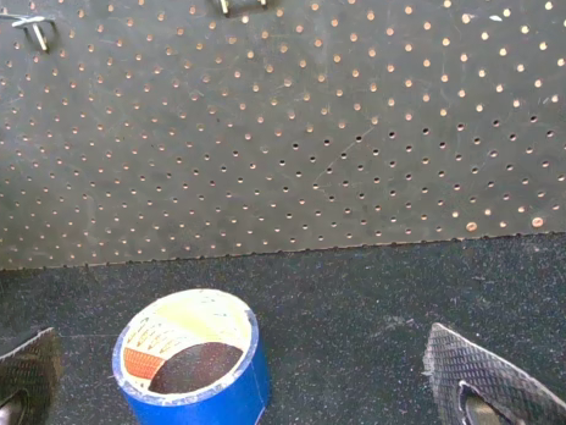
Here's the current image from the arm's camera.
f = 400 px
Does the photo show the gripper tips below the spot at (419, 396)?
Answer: no
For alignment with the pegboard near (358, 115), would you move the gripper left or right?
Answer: right
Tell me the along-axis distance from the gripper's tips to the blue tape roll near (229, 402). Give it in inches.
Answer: 2.6 in
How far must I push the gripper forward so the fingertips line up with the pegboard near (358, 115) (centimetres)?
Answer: 23.9 cm
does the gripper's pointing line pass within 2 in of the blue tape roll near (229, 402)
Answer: no
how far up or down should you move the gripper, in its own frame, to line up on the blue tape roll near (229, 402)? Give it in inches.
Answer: 4.7 in down
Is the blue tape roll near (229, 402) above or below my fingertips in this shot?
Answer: below
